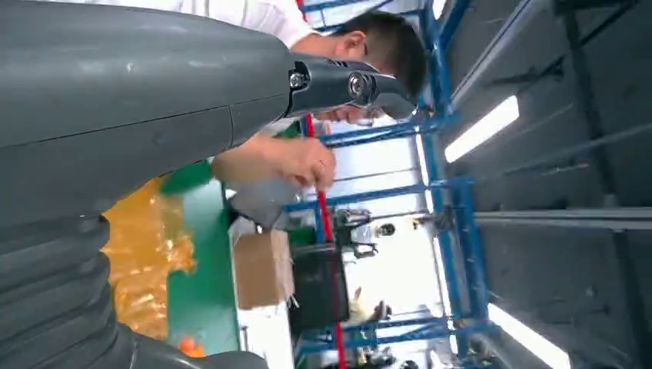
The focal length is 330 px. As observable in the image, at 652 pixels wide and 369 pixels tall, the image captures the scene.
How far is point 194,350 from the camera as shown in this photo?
0.567m
